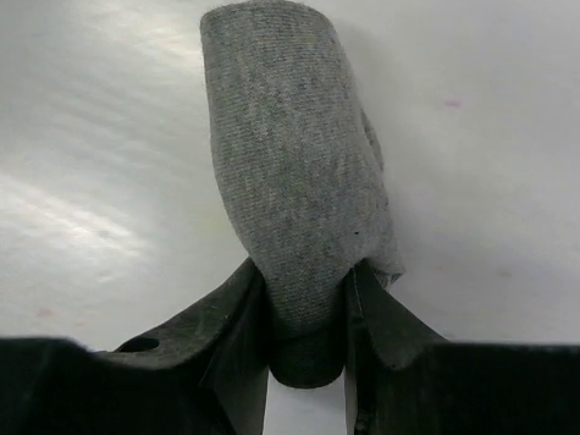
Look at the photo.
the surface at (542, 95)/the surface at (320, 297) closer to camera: the surface at (320, 297)
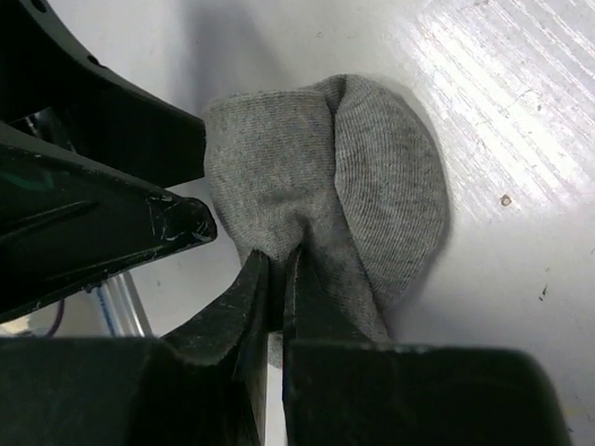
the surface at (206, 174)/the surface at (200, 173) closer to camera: the surface at (206, 174)
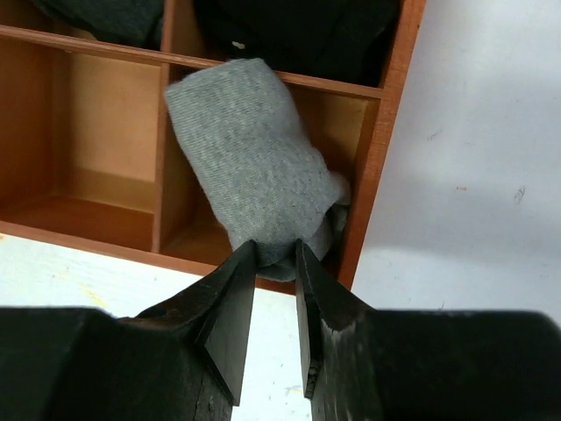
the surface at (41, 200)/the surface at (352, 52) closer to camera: the surface at (352, 52)
